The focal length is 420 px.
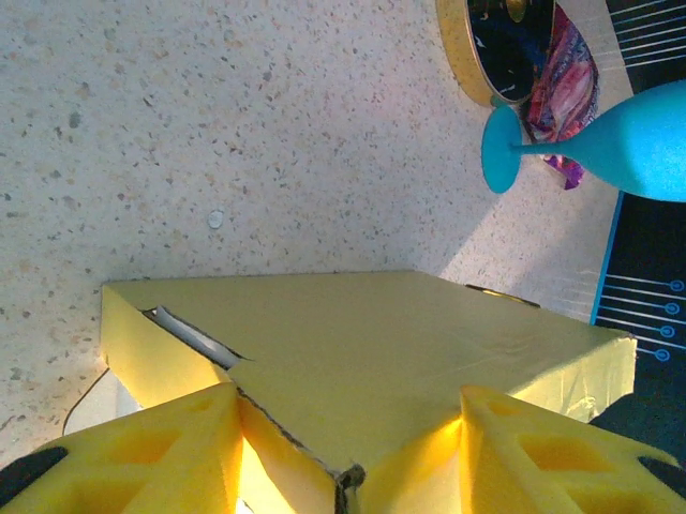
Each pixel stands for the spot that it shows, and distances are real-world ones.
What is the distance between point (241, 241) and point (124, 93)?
76 millimetres

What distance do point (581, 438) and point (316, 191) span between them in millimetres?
178

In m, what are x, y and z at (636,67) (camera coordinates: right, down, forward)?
(0.425, -0.274, 0.599)

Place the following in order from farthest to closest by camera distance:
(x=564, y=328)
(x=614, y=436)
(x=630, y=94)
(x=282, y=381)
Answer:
(x=630, y=94)
(x=564, y=328)
(x=282, y=381)
(x=614, y=436)

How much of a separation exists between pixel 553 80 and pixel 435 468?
0.391 m

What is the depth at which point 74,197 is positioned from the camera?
0.147 meters

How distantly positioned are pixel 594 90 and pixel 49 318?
0.479 metres

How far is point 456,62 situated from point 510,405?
0.272m

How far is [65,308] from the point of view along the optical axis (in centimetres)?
14.9

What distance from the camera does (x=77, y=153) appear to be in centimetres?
14.6

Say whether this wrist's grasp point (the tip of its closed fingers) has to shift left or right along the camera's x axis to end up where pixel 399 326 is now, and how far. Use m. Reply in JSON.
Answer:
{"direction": "right", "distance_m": 0.020}

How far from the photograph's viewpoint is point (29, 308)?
5.58 inches

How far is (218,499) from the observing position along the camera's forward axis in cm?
7.5

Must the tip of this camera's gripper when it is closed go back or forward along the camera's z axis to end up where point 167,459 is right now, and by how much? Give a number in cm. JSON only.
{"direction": "back", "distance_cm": 3.2}

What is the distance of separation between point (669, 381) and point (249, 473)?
2.430 ft

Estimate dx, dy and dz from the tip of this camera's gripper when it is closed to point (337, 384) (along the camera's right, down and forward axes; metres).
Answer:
(-0.003, -0.003, 0.009)

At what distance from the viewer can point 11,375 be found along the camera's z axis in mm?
141

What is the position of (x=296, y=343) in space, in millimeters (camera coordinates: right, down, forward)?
(-14, 26, 125)

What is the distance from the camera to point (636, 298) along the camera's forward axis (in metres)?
0.669

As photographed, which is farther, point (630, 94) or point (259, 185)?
point (630, 94)

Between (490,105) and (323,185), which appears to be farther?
(490,105)

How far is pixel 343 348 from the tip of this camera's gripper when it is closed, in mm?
34

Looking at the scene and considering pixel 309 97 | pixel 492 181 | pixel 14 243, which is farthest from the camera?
pixel 492 181

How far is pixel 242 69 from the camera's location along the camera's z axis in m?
0.185

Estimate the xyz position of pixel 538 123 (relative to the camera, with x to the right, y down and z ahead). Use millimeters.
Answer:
(174, -118, 368)

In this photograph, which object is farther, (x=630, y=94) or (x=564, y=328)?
(x=630, y=94)

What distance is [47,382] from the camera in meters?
0.148
